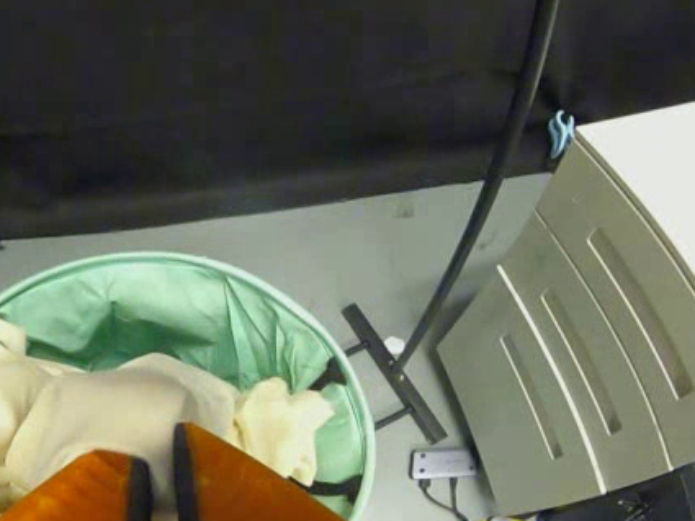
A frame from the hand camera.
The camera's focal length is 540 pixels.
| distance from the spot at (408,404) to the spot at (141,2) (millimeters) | 862 |
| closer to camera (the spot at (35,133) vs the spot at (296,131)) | spot at (35,133) |
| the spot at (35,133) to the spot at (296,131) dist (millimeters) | 492 |
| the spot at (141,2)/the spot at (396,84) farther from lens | spot at (396,84) |
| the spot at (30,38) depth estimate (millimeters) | 617 |
